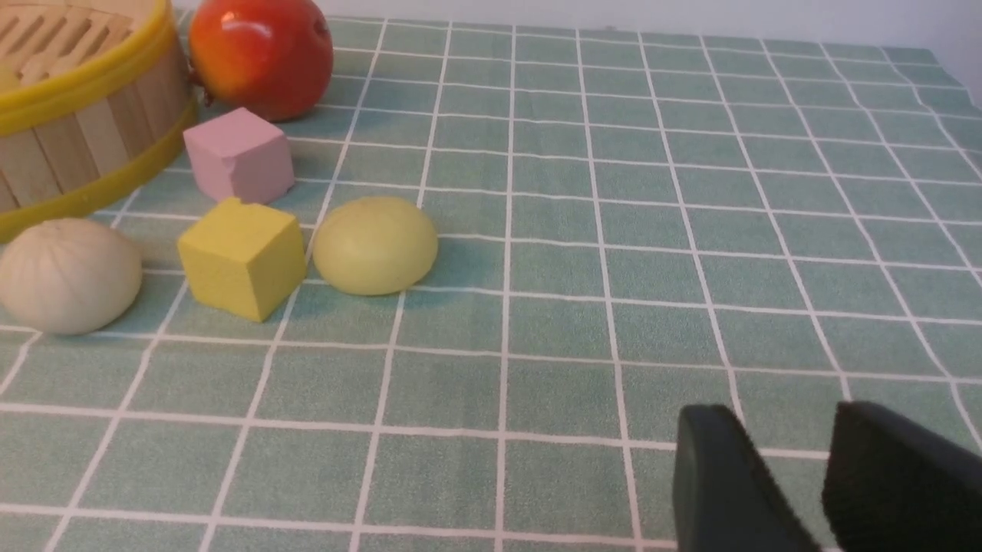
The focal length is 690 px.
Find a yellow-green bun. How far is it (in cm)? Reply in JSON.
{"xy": [377, 242], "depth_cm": 30.1}
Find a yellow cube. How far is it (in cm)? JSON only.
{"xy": [240, 248], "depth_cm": 28.7}
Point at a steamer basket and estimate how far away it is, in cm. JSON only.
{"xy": [100, 108], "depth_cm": 33.5}
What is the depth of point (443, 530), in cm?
24.0
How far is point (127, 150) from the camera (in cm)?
35.8
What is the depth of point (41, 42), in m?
0.404
